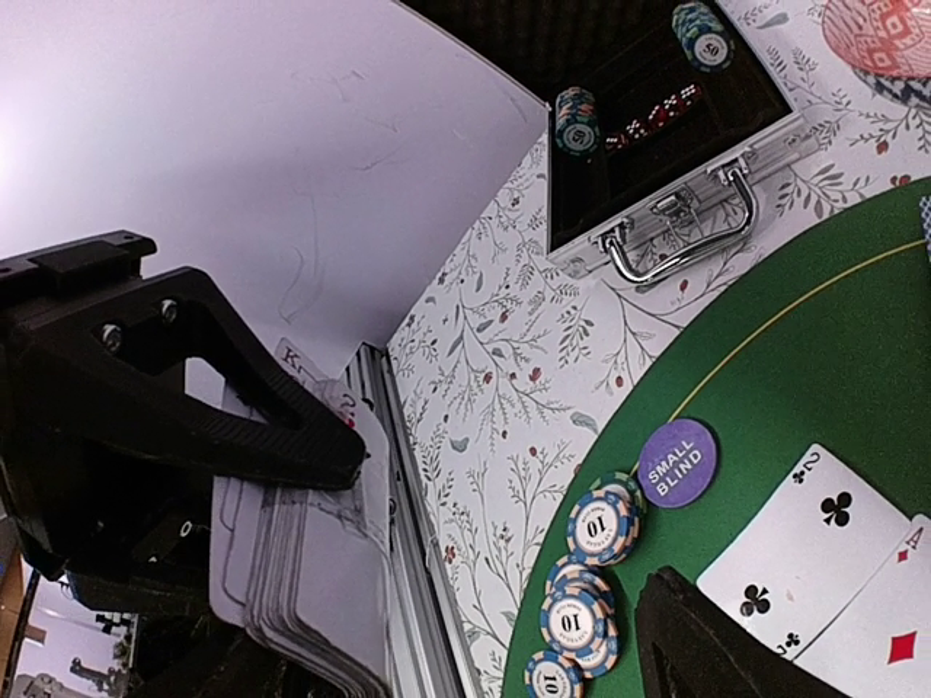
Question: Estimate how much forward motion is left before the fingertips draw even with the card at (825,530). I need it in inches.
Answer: about 1.9 in

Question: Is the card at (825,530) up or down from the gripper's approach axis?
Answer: down

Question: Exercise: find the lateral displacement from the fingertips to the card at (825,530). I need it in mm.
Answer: right by 146 mm

